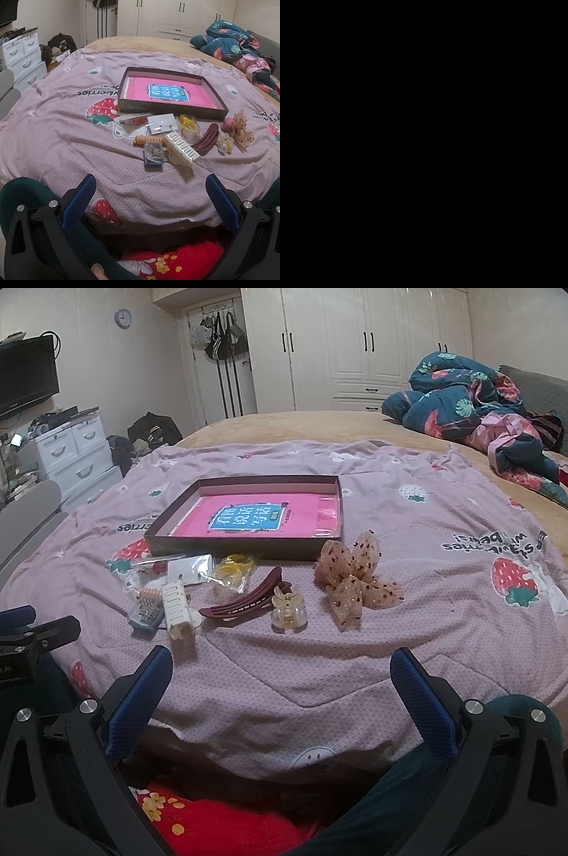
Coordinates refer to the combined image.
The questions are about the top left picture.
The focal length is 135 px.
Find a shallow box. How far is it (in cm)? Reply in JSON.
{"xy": [221, 102], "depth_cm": 36.6}
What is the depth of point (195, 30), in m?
1.968
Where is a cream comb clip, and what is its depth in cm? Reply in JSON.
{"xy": [182, 147], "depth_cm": 22.7}
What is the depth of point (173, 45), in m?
1.113
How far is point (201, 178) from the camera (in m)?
0.235
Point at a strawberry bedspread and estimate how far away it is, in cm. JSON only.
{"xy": [47, 140], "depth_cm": 23.9}
